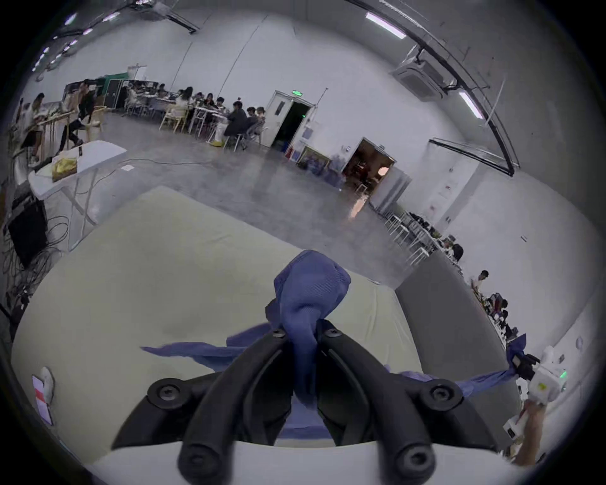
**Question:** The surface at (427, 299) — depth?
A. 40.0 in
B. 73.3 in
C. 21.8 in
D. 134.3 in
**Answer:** A.

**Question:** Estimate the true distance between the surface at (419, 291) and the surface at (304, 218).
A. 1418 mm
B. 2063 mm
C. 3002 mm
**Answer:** B.

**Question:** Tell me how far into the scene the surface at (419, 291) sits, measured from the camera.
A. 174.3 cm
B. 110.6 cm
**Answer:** B.

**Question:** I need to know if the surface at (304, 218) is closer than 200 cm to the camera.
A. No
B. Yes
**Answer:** A.

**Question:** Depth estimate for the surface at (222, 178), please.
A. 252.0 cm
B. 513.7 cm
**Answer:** A.

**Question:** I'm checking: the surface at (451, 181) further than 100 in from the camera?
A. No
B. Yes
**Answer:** B.

